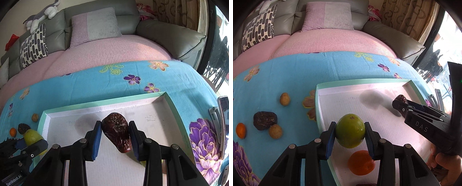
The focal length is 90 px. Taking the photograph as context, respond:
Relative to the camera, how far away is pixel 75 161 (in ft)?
0.154

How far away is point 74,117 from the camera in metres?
0.186

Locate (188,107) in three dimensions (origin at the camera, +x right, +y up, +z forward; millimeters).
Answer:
(180, -32, 169)

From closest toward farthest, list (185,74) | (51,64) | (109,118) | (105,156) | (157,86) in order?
(109,118) → (105,156) → (157,86) → (185,74) → (51,64)

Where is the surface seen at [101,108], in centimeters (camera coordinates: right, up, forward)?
(-2.7, -3.1, 18.7)

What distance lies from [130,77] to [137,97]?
3.88 inches

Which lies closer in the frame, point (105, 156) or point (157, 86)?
point (105, 156)

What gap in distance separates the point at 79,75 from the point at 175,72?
13.16 inches

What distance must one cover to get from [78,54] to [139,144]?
19.50 inches

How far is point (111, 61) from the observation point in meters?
0.367

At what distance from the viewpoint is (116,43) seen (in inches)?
18.44

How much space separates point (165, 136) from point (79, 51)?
54.2 centimetres

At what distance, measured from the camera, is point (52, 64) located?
1.528 feet

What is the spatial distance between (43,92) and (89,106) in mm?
234

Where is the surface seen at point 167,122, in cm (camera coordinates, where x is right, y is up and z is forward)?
(10.6, -5.9, 15.7)

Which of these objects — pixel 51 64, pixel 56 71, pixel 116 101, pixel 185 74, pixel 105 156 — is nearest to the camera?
pixel 105 156

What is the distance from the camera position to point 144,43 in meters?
0.443

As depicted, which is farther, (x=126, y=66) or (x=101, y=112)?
(x=126, y=66)

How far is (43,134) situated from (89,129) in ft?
0.377

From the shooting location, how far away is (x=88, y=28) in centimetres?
53.9

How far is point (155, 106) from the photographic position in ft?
0.612

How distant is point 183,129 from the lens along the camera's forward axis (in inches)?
4.74

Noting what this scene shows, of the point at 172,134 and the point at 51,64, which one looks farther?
the point at 51,64
